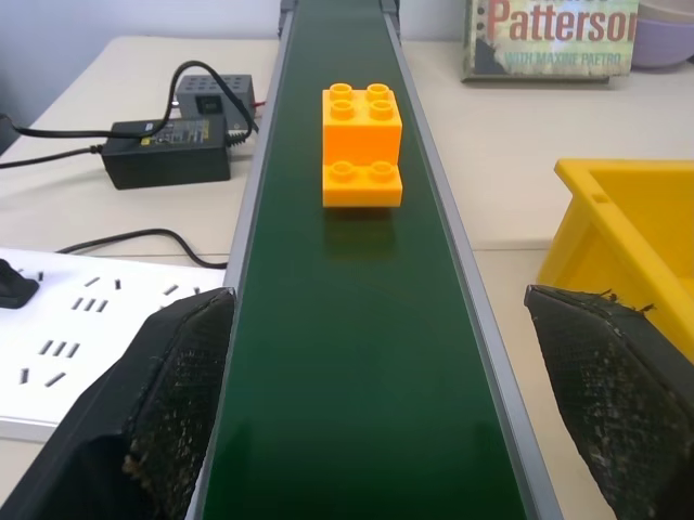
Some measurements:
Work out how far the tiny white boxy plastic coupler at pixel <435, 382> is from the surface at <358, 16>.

I can't find the tiny white boxy plastic coupler in this picture.

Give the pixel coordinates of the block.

<363, 146>

